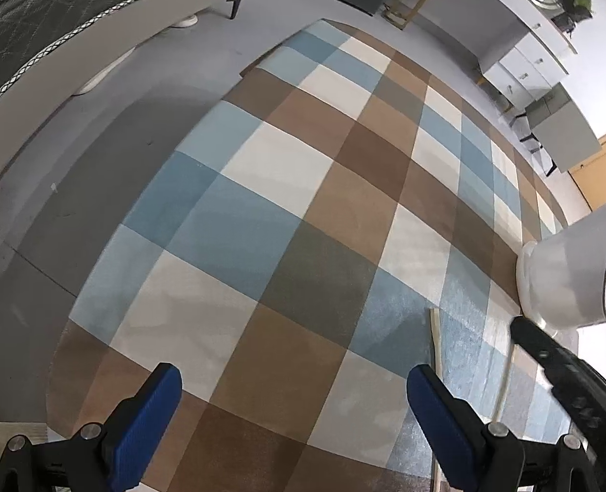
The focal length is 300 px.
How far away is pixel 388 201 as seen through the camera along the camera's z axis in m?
0.23

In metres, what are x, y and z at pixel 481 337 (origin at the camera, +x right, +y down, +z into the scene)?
(0.159, 0.075, 0.222)

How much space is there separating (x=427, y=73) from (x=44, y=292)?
73.1cm

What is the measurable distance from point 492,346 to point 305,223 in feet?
0.66

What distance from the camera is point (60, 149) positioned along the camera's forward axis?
0.48 m

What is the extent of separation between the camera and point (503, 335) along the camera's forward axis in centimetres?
23.5

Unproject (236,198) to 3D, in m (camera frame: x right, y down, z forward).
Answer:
(-0.042, -0.031, 0.188)

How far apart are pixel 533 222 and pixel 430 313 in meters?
0.29

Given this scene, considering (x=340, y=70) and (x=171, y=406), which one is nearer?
(x=171, y=406)

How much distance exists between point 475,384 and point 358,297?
13.6 centimetres

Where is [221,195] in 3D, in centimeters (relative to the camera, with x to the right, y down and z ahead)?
(-5.1, -3.3, 18.5)

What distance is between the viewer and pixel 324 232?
0.659ft

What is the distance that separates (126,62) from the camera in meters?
0.62

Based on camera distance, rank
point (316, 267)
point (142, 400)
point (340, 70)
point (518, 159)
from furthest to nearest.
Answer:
point (518, 159) → point (340, 70) → point (316, 267) → point (142, 400)

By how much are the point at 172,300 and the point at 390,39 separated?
62.37 inches

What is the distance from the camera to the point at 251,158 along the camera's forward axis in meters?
0.20

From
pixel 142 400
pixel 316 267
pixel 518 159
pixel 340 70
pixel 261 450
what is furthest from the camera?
pixel 518 159

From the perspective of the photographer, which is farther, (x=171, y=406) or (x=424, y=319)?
(x=424, y=319)

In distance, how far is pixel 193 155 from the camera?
18.9 cm

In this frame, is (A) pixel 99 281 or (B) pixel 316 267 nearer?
(A) pixel 99 281

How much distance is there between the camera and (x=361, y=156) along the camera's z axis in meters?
0.24

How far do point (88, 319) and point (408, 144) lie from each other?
11.77 inches

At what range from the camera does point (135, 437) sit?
0.06 metres
